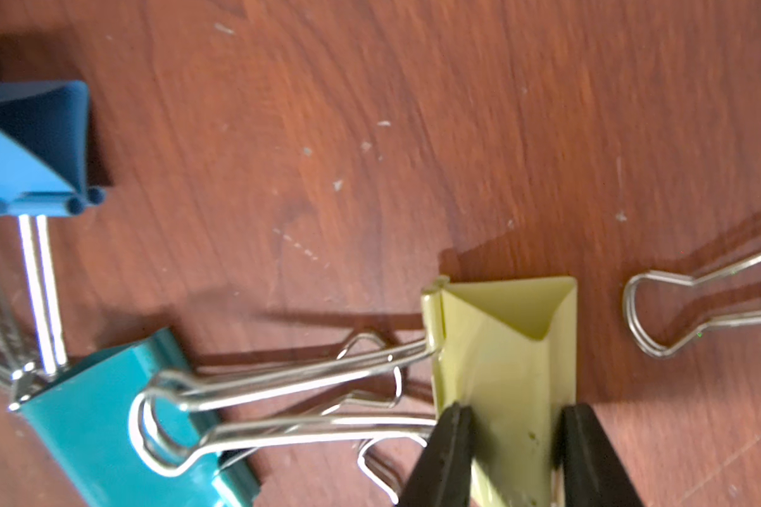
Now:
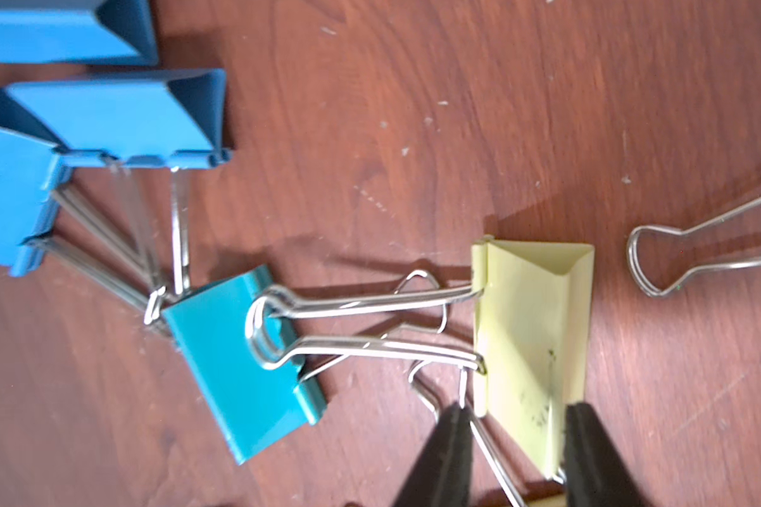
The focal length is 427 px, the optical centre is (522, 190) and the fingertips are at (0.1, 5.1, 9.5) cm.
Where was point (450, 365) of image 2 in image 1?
[408, 438]
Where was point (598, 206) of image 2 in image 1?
[587, 249]
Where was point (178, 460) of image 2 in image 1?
out of view
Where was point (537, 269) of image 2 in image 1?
[509, 331]
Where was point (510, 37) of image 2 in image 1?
[469, 36]
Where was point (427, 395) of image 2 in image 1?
[383, 472]
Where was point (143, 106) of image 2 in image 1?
out of view
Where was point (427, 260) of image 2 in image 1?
[373, 317]
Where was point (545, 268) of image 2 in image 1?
[519, 331]
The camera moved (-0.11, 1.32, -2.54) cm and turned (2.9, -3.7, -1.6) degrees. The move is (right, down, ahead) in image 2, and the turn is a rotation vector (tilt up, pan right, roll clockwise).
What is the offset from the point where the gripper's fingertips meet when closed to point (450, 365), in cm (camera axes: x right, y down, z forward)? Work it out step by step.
Same point in image 1: (408, 438)
Lens distortion: small
With the camera's turn undone = (408, 438) rotated by (-2.9, 3.7, 1.6) degrees = (427, 461)
Parallax in y = 461 - 365 = 96 px
Pixels from centre = 461 - 190 = 271 px
Depth = (focal length · move down - pixels from centre · move ahead) / parallax = (427 · 1.32 - 271 · (-2.54)) / 96 = (563.64 - (-688.34)) / 96 = 1251.98 / 96 = 13.0 cm
Right of the camera ≈ -2.2 cm
Down from the camera ≈ 5.0 cm
Offset = (right, down, depth) - fingertips = (-2.2, 5.0, 13.0) - (0.1, 5.1, 9.5) = (-2.3, -0.1, 3.5) cm
Between the fingers? no
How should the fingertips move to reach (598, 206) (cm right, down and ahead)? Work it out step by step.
Same point in image 1: (587, 249)
Lens distortion: small
With the camera's turn undone = (587, 249) rotated by (-2.9, 3.7, 1.6) degrees = (614, 274)
Parallax in y = 274 - 206 = 68 px
Pixels from centre = 274 - 190 = 84 px
Depth = (focal length · move down - pixels from centre · move ahead) / parallax = (427 · 1.32 - 84 · (-2.54)) / 68 = (563.64 - (-213.36)) / 68 = 777 / 68 = 11.4 cm
Right of the camera = (x - centre x) · depth / focal length = (598 - 522) · 11.4 / 427 = 2.0 cm
Down from the camera = (y - centre y) · depth / focal length = (206 - 190) · 11.4 / 427 = 0.4 cm
Offset = (right, down, depth) - fingertips = (2.0, 0.4, 11.4) - (0.1, 5.1, 9.5) = (1.9, -4.7, 1.9) cm
Between the fingers? no
